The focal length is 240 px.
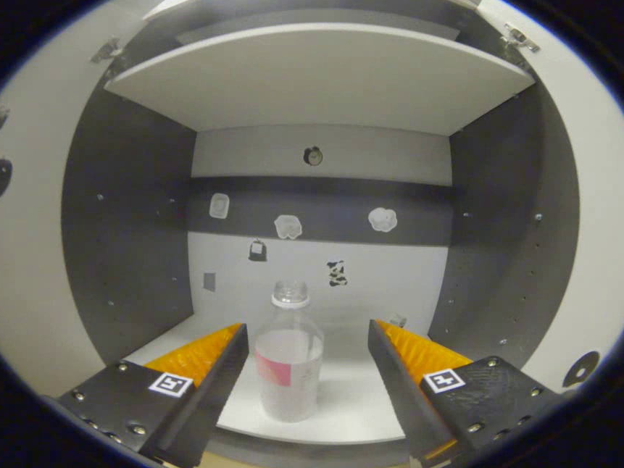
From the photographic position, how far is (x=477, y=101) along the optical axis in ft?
0.623

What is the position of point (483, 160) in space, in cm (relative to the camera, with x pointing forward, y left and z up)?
(24.7, -24.4, 11.6)

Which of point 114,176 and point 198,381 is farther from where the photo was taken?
point 114,176

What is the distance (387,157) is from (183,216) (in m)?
0.392

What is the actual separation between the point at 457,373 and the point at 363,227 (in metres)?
0.327

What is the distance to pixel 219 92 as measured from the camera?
0.764 ft

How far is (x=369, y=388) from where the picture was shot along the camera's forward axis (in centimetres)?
23.7

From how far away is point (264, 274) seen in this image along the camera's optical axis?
411 millimetres

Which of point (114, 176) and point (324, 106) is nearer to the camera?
point (114, 176)

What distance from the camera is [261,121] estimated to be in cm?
35.2

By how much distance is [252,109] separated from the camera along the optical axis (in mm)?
300

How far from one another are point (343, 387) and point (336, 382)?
0.014m

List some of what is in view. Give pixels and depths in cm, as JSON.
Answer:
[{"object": "bottle", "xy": [289, 358], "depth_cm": 14.8}]

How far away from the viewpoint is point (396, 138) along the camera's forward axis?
356 millimetres

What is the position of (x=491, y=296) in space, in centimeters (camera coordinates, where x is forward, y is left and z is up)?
(22.2, -23.1, -9.2)

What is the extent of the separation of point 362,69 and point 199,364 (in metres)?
0.307

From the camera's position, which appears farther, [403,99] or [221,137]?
[221,137]

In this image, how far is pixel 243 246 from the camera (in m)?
0.407
